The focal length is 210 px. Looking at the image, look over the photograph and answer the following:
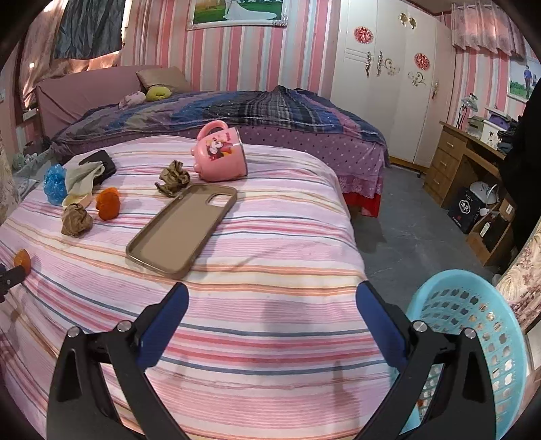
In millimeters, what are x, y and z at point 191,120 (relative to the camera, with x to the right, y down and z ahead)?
(-344, -438, 778)

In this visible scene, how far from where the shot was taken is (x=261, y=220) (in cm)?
22.7

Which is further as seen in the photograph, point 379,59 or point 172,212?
point 379,59

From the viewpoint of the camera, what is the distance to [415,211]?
1311mm

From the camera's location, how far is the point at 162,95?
1471 mm

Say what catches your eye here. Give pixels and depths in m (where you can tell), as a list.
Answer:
- brown phone case (183,227): 0.213 m
- wardrobe (389,74): 1.523 m
- light blue basket (505,335)
- wooden desk (463,159)
- black wallet (109,167): 0.307 m
- tipped pink mug (221,152): 0.266 m

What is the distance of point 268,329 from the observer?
136 millimetres

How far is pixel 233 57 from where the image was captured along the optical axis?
6.670ft

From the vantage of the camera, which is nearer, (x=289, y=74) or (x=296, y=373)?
(x=296, y=373)

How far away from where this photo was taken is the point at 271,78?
86.74 inches

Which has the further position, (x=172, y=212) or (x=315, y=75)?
(x=315, y=75)

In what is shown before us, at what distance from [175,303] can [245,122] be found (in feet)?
2.670

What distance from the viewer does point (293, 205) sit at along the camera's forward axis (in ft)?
0.833

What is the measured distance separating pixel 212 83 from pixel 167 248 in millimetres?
2862

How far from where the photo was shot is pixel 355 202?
916mm

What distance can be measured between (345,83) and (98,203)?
2.237 metres

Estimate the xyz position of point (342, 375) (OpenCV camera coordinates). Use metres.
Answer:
(0.048, 0.103, 0.106)

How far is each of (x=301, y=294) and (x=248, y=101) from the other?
1090 millimetres
